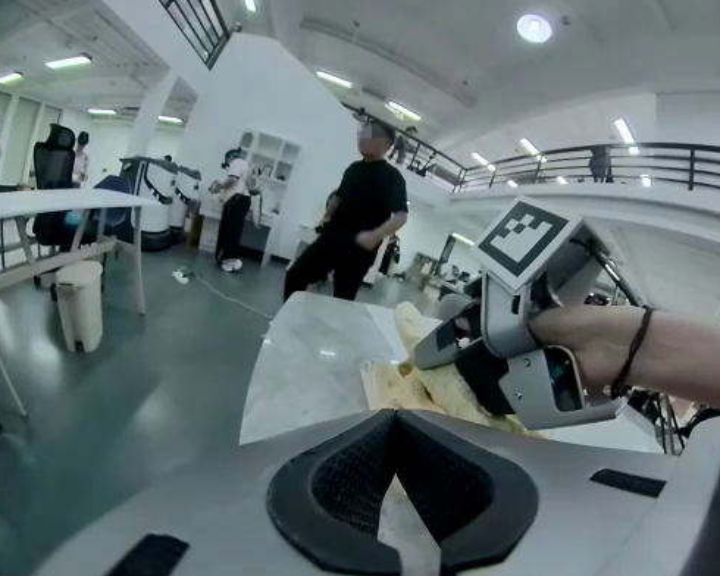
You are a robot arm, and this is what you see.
**Tell me the distance from the viewpoint to the point at 319,209.**
3.66 metres

**For this image, determine the depth of the point at 400,202.**
1.37 metres

**Quick one: depth of the point at 238,324?**
1.68 metres

**Estimate how far the point at 319,209 lies from the point at 246,188 in the physical scene.**
1.36 metres

**What is the true 3D distance from the point at 557,240 to the point at 563,135?**
6.72 metres

**What is the distance between the camera and the point at 557,240?**
0.10 metres

